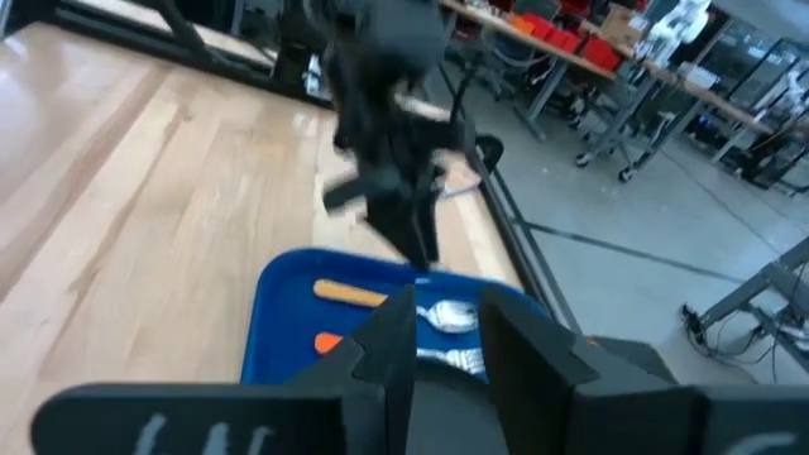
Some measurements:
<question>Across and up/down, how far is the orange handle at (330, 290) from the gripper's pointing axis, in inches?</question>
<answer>Left by 4 in, then down by 6 in</answer>
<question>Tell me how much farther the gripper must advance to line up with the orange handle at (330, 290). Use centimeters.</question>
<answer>29 cm</answer>
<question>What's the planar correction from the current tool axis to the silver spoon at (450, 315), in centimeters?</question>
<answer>Right by 4 cm, then down by 20 cm</answer>
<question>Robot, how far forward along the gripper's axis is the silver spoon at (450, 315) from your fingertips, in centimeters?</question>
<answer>31 cm</answer>
